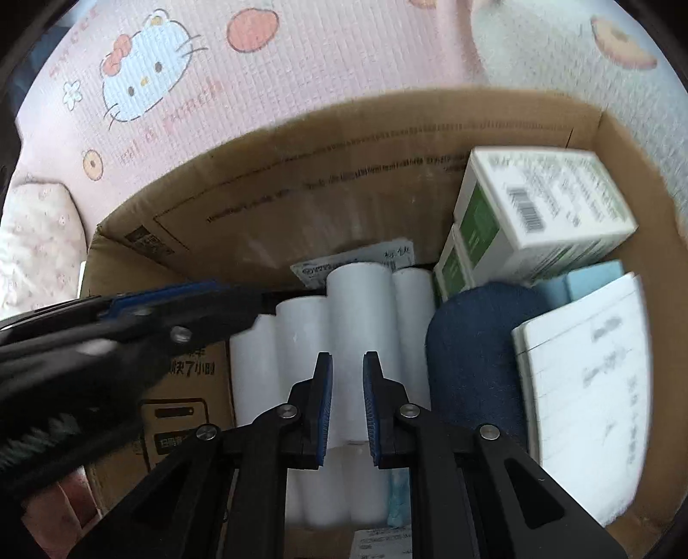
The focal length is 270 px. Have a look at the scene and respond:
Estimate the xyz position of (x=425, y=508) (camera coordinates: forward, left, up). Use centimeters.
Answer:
(4.2, -1.8, -5.0)

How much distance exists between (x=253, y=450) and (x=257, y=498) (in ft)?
0.06

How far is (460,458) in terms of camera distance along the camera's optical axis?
0.198 ft

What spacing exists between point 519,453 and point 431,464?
1.11 inches

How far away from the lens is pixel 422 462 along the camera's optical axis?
5.5cm

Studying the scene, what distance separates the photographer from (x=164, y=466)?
4.7 cm

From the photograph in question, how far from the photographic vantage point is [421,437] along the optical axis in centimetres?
6.5

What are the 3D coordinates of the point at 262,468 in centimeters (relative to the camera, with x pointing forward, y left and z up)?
(5.4, 2.1, -4.6)

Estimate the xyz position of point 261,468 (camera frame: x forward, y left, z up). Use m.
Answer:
(0.053, 0.022, -0.046)

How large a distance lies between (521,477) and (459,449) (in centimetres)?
2.2

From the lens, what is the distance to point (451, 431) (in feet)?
0.22

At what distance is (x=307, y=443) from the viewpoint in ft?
0.23

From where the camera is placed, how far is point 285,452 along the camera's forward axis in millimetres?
66

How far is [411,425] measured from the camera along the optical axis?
0.07 m

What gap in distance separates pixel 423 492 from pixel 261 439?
0.05m

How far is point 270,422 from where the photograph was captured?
2.88 inches
